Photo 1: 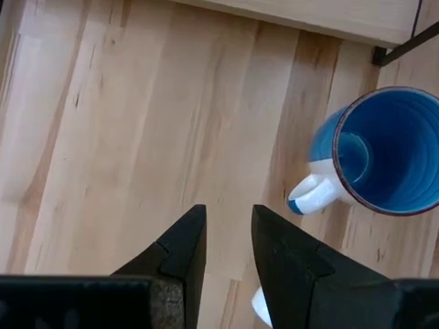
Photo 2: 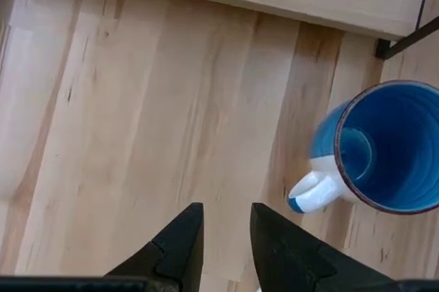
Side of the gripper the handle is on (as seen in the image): right
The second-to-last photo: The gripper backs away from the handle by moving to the left.
